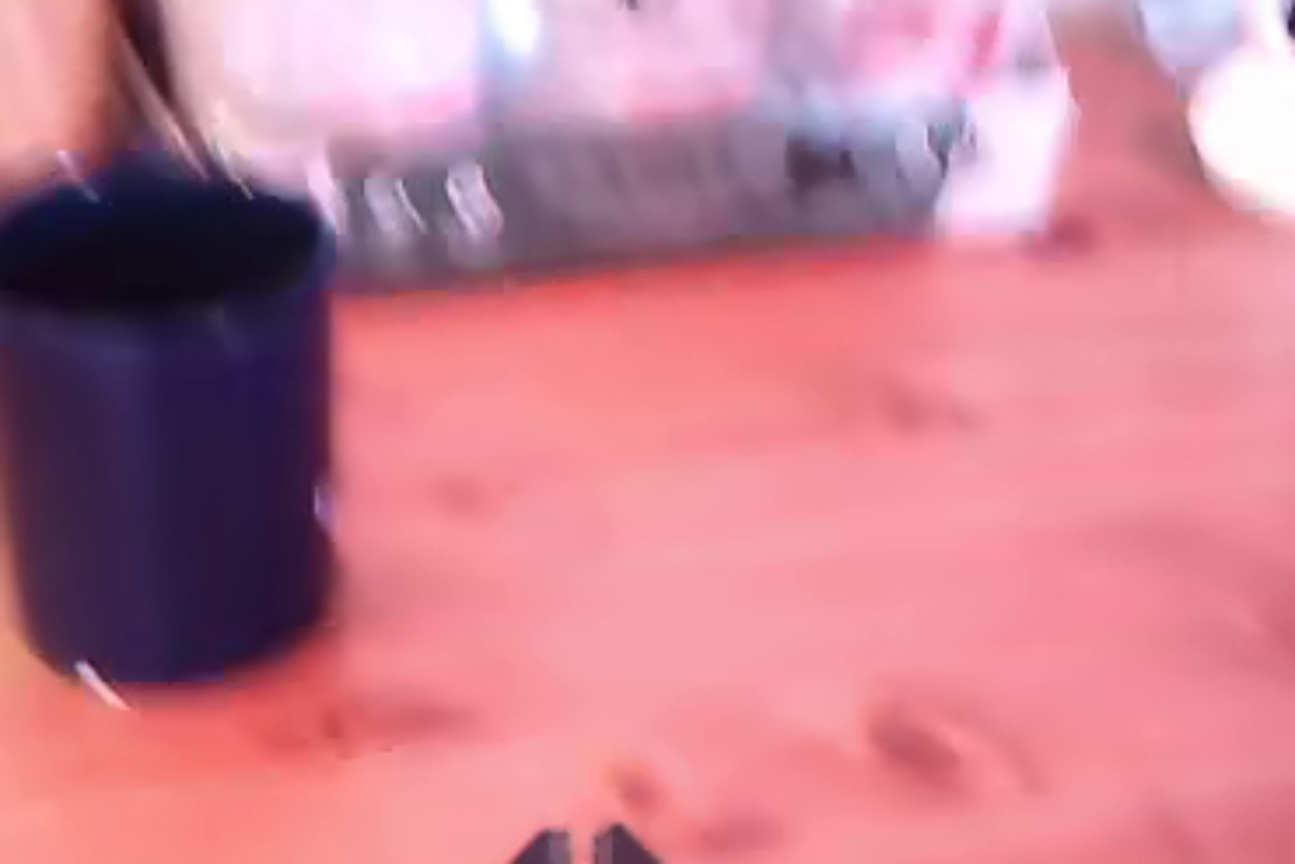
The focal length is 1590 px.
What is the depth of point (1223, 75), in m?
0.617
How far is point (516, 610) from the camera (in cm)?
39.6
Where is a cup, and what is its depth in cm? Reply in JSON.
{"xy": [148, 582], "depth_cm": 34.4}
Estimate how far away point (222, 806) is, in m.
0.340
